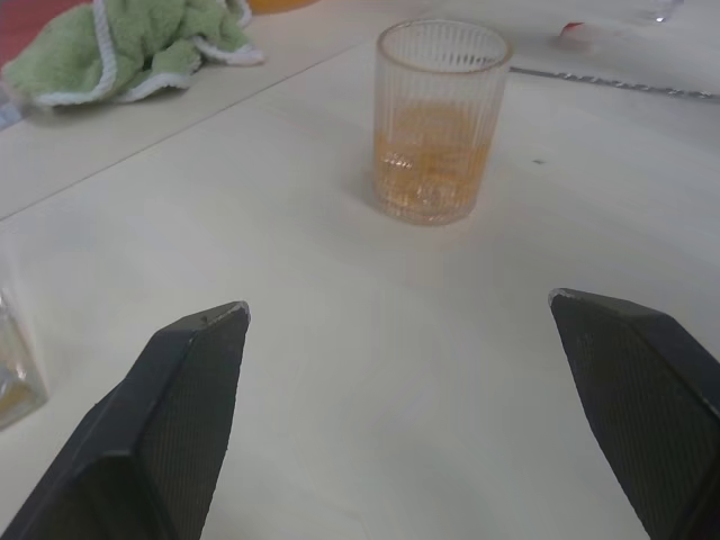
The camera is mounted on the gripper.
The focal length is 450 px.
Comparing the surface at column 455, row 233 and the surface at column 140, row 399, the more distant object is the surface at column 455, row 233.
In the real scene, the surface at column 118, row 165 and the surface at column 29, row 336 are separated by 5.6 inches, point to point.
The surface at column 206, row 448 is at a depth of 2.9 inches.
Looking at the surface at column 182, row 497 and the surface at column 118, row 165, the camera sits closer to the surface at column 182, row 497.
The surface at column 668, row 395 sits 2.5 inches from the camera.
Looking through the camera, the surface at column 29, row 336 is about 8.3 inches away.
